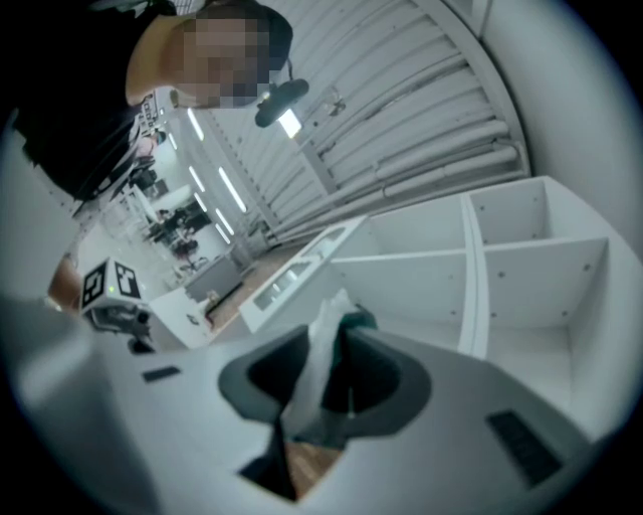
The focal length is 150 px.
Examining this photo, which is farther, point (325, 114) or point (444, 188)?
point (325, 114)

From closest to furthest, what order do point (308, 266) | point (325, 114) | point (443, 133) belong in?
point (308, 266), point (443, 133), point (325, 114)

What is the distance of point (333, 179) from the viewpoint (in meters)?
1.797

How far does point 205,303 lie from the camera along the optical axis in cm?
151.6

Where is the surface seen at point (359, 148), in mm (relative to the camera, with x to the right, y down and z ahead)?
(346, -1093, 1365)

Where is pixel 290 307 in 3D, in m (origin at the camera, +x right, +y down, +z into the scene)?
(-0.099, 0.151, 0.410)

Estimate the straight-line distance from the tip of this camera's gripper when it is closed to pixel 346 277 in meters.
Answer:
0.398

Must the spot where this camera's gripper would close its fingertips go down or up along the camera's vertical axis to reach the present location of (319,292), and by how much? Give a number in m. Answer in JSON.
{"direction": "down", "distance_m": 0.069}

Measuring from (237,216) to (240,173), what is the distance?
211.4cm

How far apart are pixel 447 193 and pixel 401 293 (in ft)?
3.134

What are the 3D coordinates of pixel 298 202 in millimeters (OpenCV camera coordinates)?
(-452, -865, 2456)

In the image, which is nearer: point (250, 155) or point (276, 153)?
point (276, 153)

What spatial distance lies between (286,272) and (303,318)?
26.0cm

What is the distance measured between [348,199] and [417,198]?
827 millimetres

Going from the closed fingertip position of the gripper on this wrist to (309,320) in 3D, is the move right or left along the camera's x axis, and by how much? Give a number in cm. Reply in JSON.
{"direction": "left", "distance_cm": 4.1}

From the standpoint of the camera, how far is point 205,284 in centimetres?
191.0

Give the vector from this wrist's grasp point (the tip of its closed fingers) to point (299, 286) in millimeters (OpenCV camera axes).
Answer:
(-69, 42, 330)

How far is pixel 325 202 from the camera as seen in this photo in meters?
1.570

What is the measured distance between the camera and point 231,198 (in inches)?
153.67

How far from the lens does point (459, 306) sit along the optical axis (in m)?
0.275

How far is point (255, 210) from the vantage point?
3522 millimetres

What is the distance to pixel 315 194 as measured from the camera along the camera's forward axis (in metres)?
2.119

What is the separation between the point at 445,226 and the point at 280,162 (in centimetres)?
239.4

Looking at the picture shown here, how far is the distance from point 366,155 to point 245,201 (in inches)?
120.68

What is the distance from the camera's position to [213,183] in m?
4.117

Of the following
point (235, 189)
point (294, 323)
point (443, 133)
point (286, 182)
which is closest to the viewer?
point (294, 323)

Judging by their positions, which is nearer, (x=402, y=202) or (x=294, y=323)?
(x=294, y=323)
